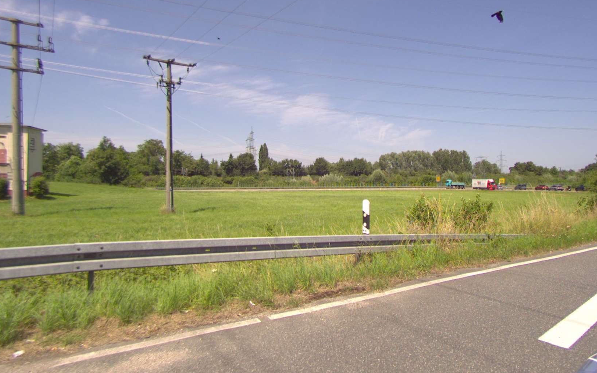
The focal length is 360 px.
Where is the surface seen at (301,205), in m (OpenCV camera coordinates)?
(0.33, 2.08, 39.99)

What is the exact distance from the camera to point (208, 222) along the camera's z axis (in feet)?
79.4

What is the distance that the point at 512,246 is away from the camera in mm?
7445

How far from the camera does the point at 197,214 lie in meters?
31.9

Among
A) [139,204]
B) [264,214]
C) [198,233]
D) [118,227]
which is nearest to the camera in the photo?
[198,233]

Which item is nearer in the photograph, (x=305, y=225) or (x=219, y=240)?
(x=219, y=240)

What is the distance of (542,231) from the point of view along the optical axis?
872 cm

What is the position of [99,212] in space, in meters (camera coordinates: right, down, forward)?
(-19.54, 2.44, 36.21)

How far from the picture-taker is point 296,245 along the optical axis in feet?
54.3

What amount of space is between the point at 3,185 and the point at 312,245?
54.9m

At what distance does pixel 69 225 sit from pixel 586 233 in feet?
88.4

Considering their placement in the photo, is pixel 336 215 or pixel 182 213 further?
pixel 182 213

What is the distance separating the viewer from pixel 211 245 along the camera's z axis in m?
16.6

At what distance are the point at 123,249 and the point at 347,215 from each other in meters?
17.7

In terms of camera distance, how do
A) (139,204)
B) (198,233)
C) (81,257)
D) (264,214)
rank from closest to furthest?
(81,257), (198,233), (264,214), (139,204)

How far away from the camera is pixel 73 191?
3013 inches

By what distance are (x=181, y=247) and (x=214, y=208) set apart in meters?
23.6

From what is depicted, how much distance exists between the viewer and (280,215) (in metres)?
29.0

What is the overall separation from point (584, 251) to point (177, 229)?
18.3 metres

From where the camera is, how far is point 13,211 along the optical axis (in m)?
32.4

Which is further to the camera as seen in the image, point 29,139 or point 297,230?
point 29,139

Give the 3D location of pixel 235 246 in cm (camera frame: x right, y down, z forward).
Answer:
(-285, 261, 1642)

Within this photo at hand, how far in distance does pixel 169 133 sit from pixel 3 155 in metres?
39.1
